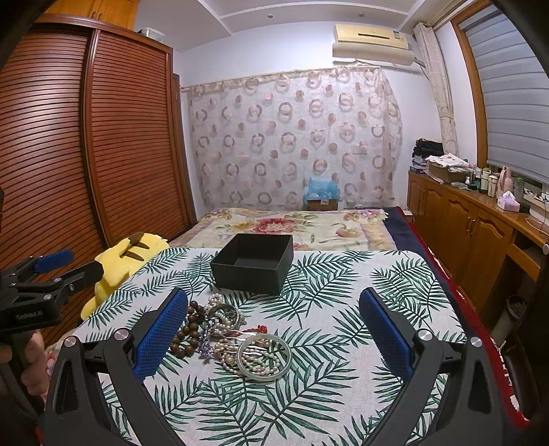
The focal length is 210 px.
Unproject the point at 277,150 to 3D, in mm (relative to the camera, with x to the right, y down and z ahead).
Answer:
(44, -852, 2102)

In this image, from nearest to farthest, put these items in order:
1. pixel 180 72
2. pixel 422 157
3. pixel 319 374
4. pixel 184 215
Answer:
pixel 319 374, pixel 184 215, pixel 422 157, pixel 180 72

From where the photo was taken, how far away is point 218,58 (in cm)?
175.6

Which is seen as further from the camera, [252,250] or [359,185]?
[359,185]

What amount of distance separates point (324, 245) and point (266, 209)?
1.37 m

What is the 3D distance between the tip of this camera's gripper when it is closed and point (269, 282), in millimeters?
223

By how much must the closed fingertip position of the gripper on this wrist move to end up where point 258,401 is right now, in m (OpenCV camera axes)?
(-0.018, 0.156, 0.052)

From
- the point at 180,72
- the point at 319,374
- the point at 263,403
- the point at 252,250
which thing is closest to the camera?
the point at 263,403

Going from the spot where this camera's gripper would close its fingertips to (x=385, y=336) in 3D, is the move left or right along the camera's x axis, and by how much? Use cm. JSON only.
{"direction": "right", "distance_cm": 4.8}

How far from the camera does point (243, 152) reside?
7.100ft

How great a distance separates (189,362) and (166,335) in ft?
0.69

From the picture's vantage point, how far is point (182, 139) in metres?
2.04

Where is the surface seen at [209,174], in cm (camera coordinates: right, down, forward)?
(-74.0, -65.9, 232.2)

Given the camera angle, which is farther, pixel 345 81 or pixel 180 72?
pixel 180 72

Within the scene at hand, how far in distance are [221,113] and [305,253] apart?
7.050 ft

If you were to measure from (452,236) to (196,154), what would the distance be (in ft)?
8.71

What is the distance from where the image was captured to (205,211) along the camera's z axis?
2521 millimetres

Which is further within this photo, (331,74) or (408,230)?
(331,74)

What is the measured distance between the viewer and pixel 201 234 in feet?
4.07

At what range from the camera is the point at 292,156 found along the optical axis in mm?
2111

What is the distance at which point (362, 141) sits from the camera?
1.89 meters

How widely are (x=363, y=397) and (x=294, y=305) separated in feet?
0.62

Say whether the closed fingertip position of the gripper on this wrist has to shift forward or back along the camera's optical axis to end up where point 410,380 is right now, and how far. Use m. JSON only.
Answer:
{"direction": "back", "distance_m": 0.087}

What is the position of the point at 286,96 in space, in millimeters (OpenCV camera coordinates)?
(132, -1390, 1858)

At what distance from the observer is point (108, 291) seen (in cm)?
52.9

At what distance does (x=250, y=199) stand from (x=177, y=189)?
1.07m

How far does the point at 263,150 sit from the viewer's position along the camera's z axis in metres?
2.12
